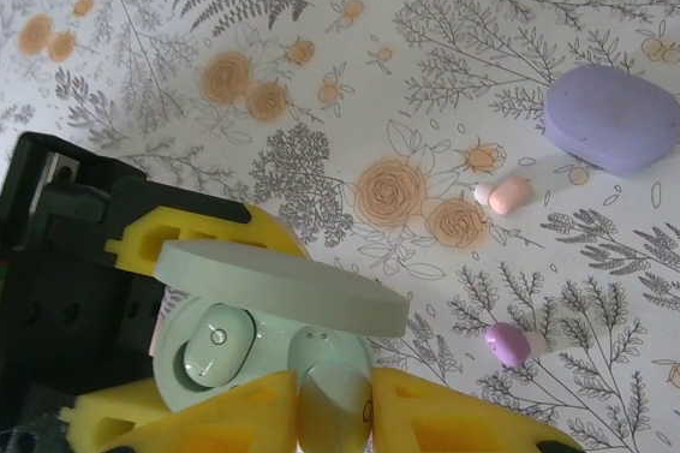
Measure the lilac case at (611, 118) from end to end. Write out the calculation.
Physical size ≈ 5.7 cm
Edges: (551, 90), (671, 146)
Size in pixels = √((671 - 551)² + (146 - 90)²) = 132 px
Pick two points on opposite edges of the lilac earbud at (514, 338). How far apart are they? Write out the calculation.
Physical size ≈ 1.8 cm
Edges: (506, 324), (526, 359)
Size in pixels = √((526 - 506)² + (359 - 324)²) = 40 px
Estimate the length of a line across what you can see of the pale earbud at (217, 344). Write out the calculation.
Physical size ≈ 1.5 cm
Edges: (194, 333), (244, 358)
Size in pixels = √((244 - 194)² + (358 - 333)²) = 56 px
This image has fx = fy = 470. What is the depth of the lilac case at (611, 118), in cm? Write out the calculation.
Distance from the camera = focal length · physical size / size in pixels = 470 · 5.7 / 132 = 20.3 cm
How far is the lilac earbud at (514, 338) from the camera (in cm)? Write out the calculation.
Distance from the camera = focal length · physical size / size in pixels = 470 · 1.8 / 40 = 21.1 cm
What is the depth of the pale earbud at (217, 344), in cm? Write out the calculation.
Distance from the camera = focal length · physical size / size in pixels = 470 · 1.5 / 56 = 12.6 cm
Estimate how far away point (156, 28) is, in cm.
36.3
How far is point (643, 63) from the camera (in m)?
0.239
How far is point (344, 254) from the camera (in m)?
0.271
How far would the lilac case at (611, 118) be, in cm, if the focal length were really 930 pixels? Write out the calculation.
Distance from the camera = focal length · physical size / size in pixels = 930 · 5.7 / 132 = 40.2 cm
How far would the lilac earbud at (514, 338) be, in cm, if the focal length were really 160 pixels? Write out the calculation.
Distance from the camera = focal length · physical size / size in pixels = 160 · 1.8 / 40 = 7.2 cm
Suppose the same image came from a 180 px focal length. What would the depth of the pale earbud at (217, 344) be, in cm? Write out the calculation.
Distance from the camera = focal length · physical size / size in pixels = 180 · 1.5 / 56 = 4.8 cm
